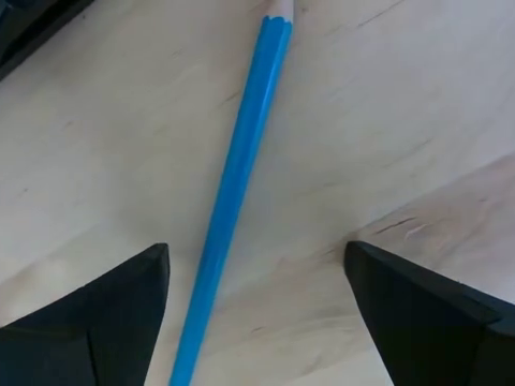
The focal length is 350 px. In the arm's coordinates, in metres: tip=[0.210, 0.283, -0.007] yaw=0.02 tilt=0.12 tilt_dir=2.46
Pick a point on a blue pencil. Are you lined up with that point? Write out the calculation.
Blue pencil: at (278, 20)
Where the gripper would land: (257, 257)
Offset right in the picture ≈ 0.003 m
Offset up in the picture ≈ 0.067 m
Picture right, in the arm's axes = (cos(yaw), sin(yaw)) = (cos(0.02), sin(0.02)) = (1.000, 0.020)
Picture up, in the arm's axes = (-sin(yaw), cos(yaw)) = (-0.020, 1.000)
Move = offset right × picture right + offset up × picture up = 0.003 × (1.000, 0.020) + 0.067 × (-0.020, 1.000) = (0.002, 0.067) m
Goal = tip + move = (0.210, 0.283) + (0.002, 0.067) = (0.212, 0.350) m
Distance to move = √(0.002² + 0.067²) = 0.067 m
Lined up (within 0.02 m)? 0.067 ≥ 0.02, so no
